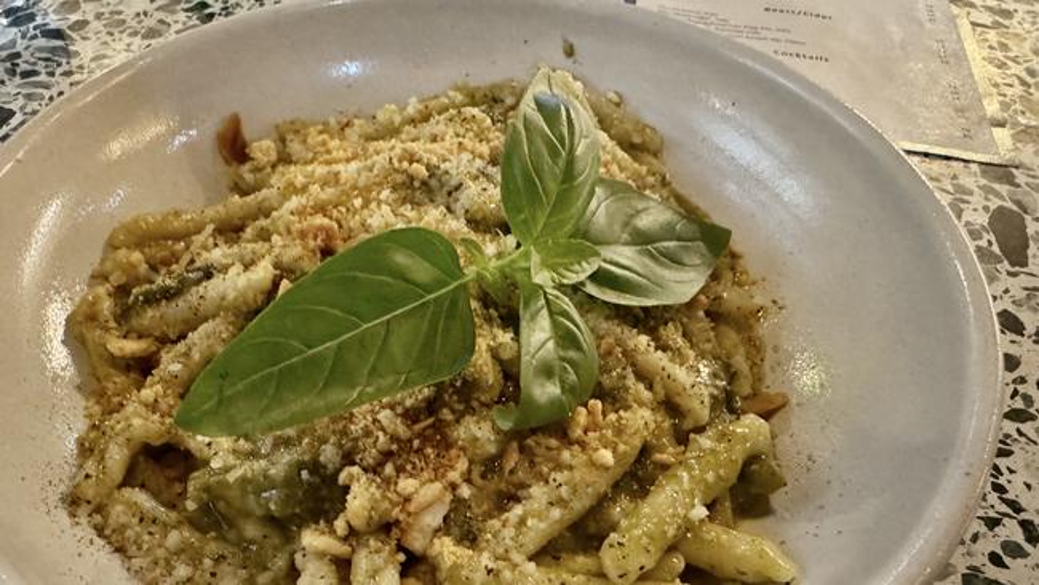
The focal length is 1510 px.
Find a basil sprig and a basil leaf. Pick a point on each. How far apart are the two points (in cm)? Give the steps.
Basil sprig: pixel (429, 304), depth ≈ 29.7 cm
Basil leaf: pixel (341, 338), depth ≈ 28.8 cm
Difference in the image plane ≈ 1.7 cm
Depth difference = 29.7 − 28.8 = 0.9 cm
Total distance = √(difference in the image plane² + depth difference²) = √(1.7² + 0.9²) = 1.9 cm
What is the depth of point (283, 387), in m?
0.284
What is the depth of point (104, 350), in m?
0.330
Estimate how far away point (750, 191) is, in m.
0.385
